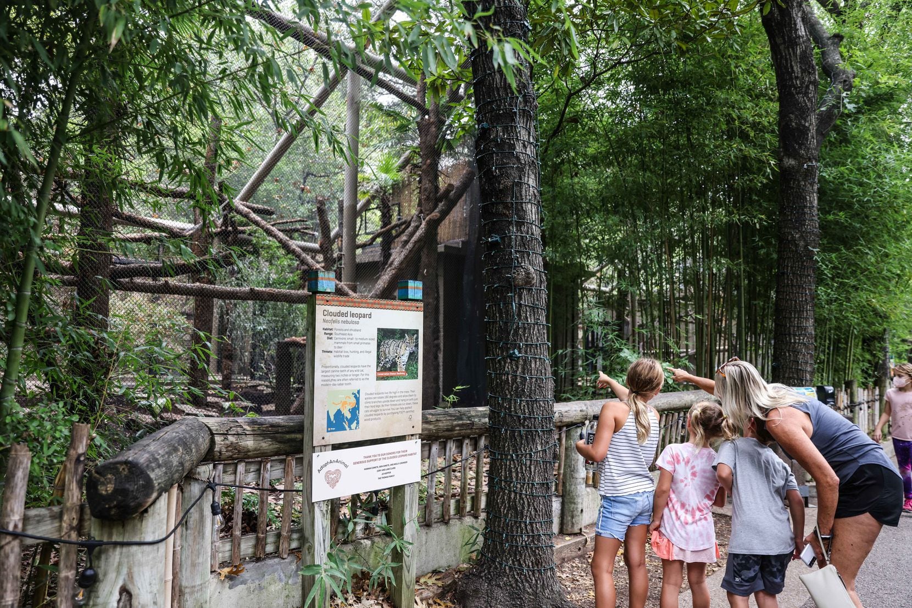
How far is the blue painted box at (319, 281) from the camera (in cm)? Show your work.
Edges: (306, 281), (335, 281)
Real size ≈ 11.7 cm
Apparent size = 335 - 306 = 29 px
Focal length ≈ 580 px
Depth = focal length × real size / apparent size = 580 × 11.7 / 29 = 234.0 cm
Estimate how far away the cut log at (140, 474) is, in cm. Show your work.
Edges: (89, 506), (210, 433)
Real size ≈ 38.8 cm
Apparent size = √((210 - 89)² + (506 - 433)²) = 141 px
Depth = focal length × real size / apparent size = 580 × 38.8 / 141 = 159.6 cm
